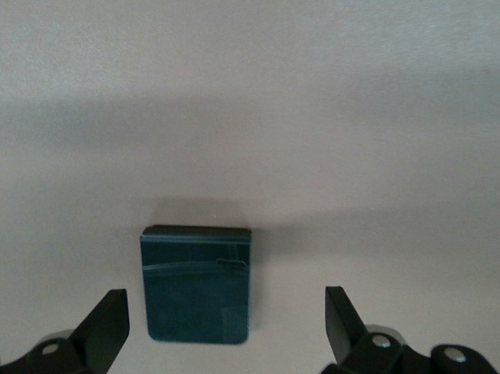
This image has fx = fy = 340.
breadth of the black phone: 0.07 m
